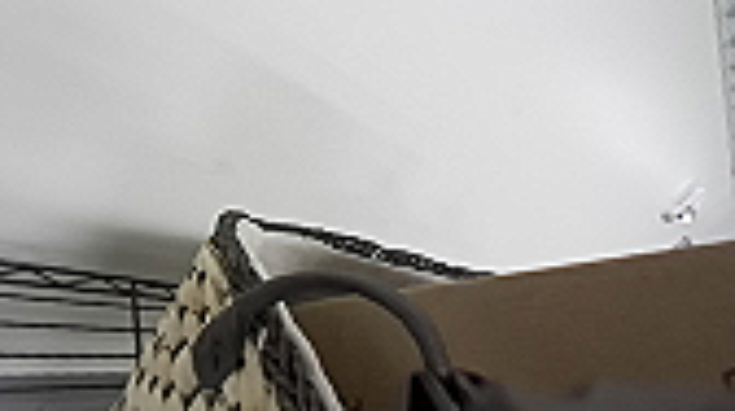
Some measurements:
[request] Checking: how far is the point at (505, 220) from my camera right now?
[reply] 661 millimeters
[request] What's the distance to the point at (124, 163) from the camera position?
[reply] 375 millimeters
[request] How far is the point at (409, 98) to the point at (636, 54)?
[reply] 419 millimeters
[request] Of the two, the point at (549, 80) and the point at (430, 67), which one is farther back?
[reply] the point at (549, 80)
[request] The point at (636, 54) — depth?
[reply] 617 millimeters
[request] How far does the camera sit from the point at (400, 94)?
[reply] 466 millimeters
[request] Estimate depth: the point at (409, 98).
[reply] 474 millimeters
